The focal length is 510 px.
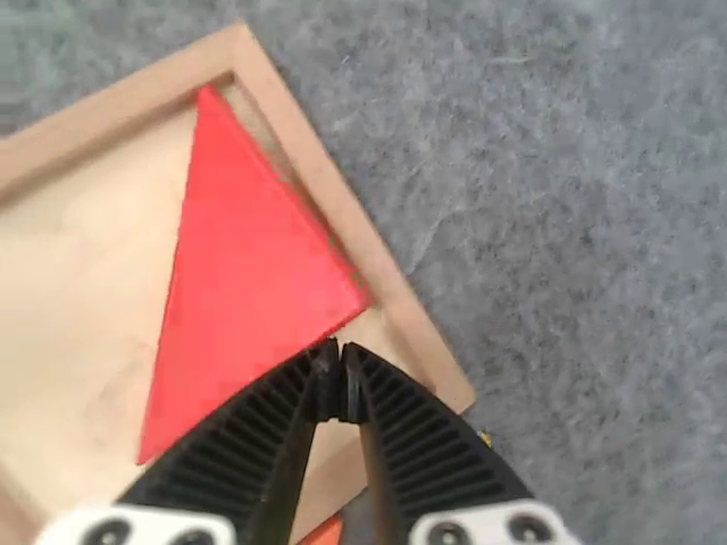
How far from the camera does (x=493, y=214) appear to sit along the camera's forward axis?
0.170 metres

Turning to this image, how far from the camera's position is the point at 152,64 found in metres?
0.140

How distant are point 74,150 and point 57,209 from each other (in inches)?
0.63

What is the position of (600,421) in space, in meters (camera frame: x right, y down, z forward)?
(0.085, 0.054, 0.182)

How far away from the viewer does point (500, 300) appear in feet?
0.561

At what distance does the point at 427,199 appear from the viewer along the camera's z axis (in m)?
0.163

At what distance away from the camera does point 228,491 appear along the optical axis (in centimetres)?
8.1

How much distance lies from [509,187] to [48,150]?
5.30 inches

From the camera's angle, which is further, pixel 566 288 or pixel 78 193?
pixel 566 288

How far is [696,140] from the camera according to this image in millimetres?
189

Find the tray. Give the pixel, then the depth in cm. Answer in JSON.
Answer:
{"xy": [328, 192], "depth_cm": 15.2}

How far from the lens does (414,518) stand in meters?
0.078

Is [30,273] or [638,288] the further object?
[638,288]

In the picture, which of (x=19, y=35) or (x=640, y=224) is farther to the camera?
(x=640, y=224)

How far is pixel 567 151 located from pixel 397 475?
13.2 centimetres

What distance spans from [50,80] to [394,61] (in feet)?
0.313

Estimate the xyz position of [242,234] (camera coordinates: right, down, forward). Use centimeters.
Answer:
(-3.1, -0.9, 13.9)

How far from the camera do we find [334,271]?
13.8cm

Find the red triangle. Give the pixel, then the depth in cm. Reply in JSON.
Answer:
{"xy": [245, 285], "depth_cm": 13.8}
